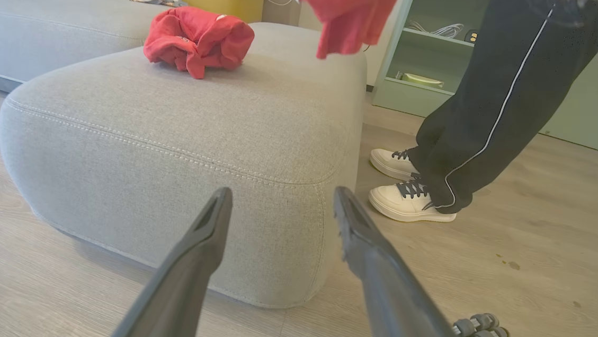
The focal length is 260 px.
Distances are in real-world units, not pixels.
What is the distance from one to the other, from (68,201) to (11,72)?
859 mm

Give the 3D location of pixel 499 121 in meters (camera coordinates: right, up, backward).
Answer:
(0.442, 0.103, -0.574)

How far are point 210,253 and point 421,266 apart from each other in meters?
0.73

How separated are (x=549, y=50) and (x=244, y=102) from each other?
0.56 metres

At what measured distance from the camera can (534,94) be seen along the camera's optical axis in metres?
0.52

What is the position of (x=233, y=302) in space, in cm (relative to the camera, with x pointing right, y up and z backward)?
(-13.0, -26.6, -51.3)

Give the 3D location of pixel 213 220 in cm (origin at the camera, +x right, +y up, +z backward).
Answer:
(-2.9, -1.8, -8.8)

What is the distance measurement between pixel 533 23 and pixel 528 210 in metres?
0.79

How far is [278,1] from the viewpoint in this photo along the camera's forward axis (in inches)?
49.53

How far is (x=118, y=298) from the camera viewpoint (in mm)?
475

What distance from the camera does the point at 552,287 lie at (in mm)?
701

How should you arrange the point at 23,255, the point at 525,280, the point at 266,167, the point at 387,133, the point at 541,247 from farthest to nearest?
the point at 387,133 > the point at 541,247 > the point at 525,280 > the point at 23,255 > the point at 266,167

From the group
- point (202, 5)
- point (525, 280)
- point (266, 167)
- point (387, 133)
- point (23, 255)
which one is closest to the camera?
point (266, 167)

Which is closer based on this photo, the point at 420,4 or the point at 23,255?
the point at 23,255

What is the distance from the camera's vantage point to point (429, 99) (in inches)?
59.76

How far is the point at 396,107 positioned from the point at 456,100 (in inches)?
37.50

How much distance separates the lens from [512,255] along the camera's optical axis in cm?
77.5

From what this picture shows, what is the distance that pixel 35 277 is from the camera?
468 mm

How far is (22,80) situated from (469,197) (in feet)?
4.88

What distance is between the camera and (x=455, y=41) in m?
1.36

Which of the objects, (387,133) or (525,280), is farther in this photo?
(387,133)

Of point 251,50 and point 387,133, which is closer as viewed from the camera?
point 251,50

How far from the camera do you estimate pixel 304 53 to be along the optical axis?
0.66m
